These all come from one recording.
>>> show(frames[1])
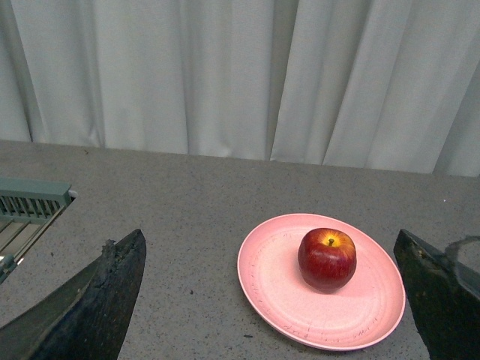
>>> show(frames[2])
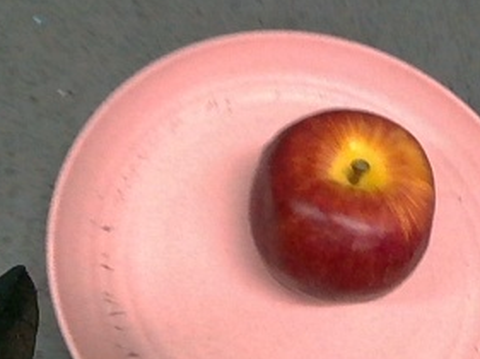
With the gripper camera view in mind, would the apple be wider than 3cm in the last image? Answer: yes
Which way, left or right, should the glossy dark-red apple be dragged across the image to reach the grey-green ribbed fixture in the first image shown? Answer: left
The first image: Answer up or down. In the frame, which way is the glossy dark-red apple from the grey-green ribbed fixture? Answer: down
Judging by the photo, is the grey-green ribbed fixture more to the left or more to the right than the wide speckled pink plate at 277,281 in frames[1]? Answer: left
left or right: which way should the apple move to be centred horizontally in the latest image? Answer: left
